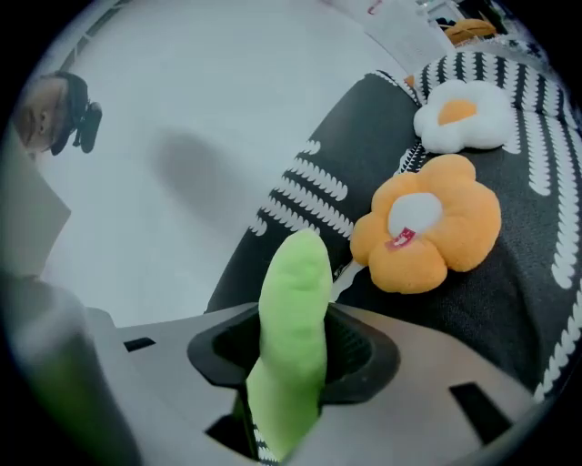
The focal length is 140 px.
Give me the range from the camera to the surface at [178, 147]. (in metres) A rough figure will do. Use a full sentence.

The distance between the camera and the surface at [178, 147] comes out to 0.31 m.

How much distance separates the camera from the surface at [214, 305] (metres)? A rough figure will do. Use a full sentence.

The surface at [214, 305] is at a depth of 0.43 m.

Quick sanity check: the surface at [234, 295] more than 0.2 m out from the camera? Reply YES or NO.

YES

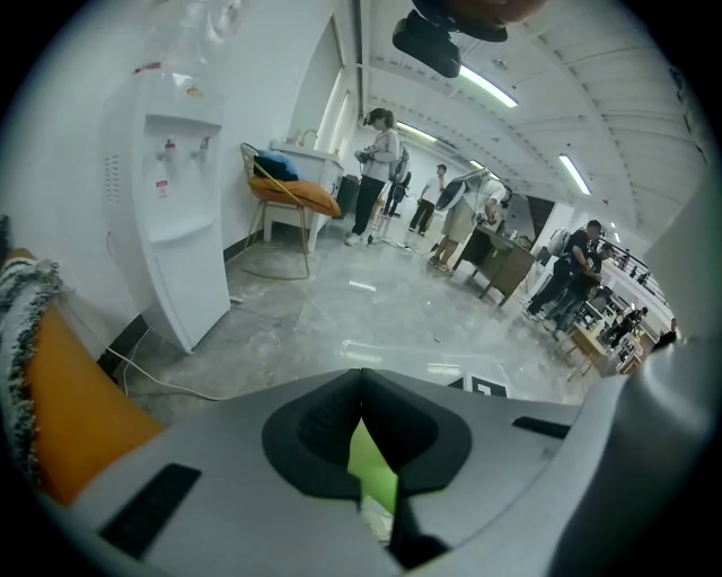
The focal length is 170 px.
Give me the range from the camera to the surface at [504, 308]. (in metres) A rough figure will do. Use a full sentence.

The distance between the camera and the surface at [504, 308] comes out to 2.18 m.

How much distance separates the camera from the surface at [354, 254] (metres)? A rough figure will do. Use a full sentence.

The surface at [354, 254] is at a depth of 1.86 m.

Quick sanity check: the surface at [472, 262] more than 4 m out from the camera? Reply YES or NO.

NO

